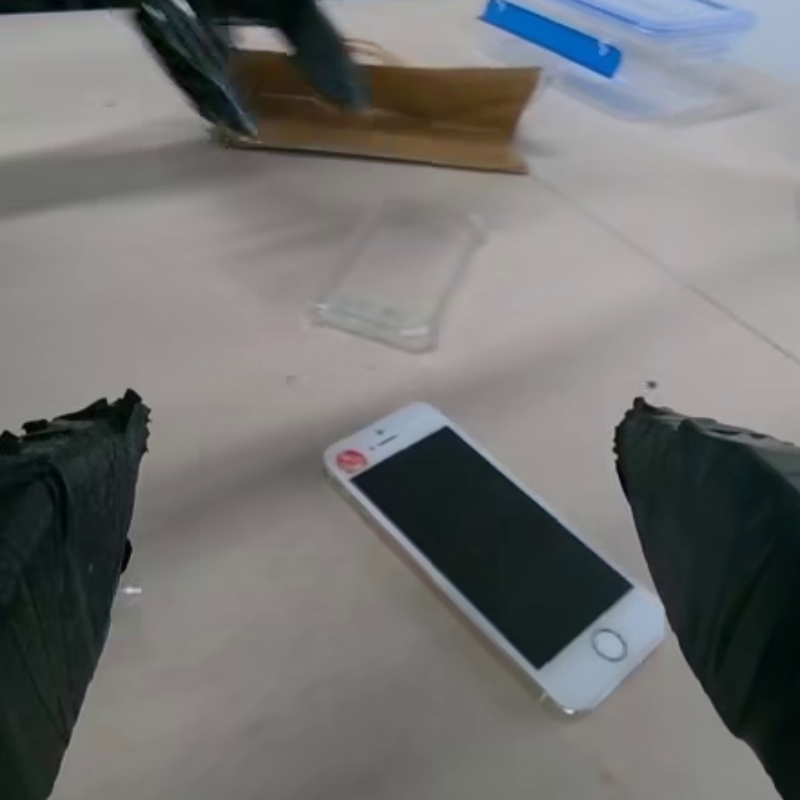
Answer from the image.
How far off is the case from the phone?
Options: 61 centimeters | 31 centimeters | 16 centimeters | 122 centimeters
16 centimeters
How far into the scene is the case, counting from the camera?
Options: 19 centimeters | 35 centimeters
35 centimeters
At what distance from the camera does the phone appear?
Options: 3 centimeters | 12 centimeters | 24 centimeters | 7 centimeters
24 centimeters
